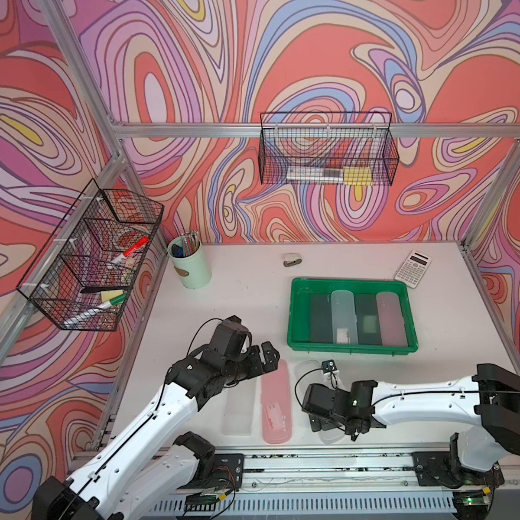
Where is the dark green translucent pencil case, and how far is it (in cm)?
(366, 303), 102.6 cm
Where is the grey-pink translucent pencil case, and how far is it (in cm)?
(394, 333), 96.6 cm
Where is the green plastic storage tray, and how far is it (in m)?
(337, 315), 1.022 m
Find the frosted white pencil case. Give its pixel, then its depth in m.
(344, 316), 1.015 m
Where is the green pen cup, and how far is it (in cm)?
(186, 252), 102.6 cm
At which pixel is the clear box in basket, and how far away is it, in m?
(336, 175), 0.841 m
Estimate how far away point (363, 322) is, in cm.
99.7
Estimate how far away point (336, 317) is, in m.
1.02
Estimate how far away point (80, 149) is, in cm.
81.0
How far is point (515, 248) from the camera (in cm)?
99.7
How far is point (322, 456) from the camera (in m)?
0.79
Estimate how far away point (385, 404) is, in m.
0.54
